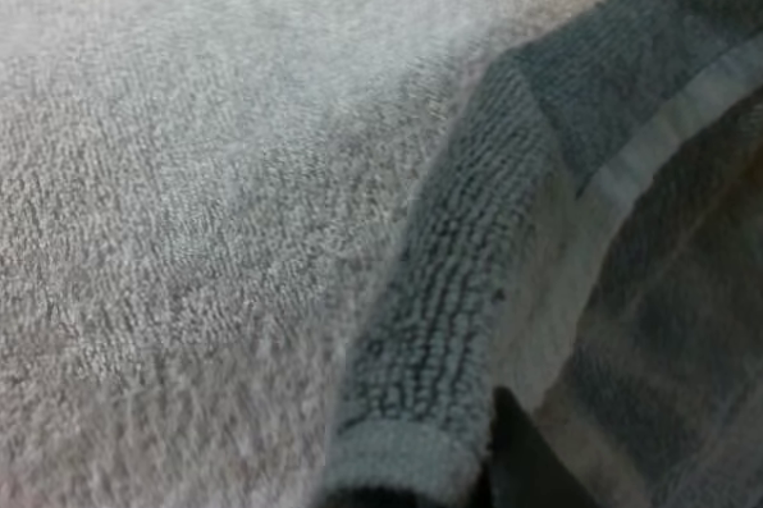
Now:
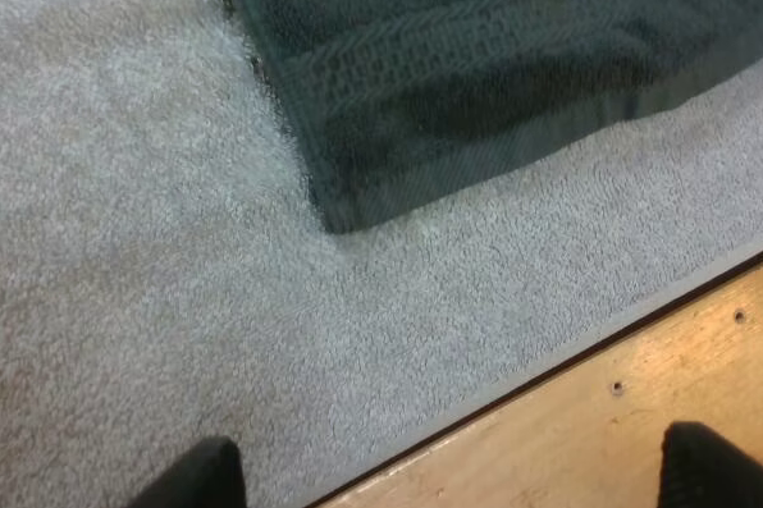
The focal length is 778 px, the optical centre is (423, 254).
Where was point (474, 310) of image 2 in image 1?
out of view
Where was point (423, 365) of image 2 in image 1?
out of view
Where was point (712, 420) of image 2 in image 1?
out of view
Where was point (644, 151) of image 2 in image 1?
out of view
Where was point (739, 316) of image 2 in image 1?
out of view
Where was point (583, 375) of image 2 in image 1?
out of view
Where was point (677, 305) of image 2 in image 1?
out of view
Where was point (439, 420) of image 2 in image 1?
out of view
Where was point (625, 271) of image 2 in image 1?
out of view
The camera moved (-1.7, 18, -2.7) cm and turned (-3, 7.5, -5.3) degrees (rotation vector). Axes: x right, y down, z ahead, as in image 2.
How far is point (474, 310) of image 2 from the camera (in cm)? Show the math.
Match in image 1: out of view, so can't triangulate
Depth ≈ 30.5 cm
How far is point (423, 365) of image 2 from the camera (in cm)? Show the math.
Match in image 1: out of view, so can't triangulate
Depth ≈ 29.8 cm
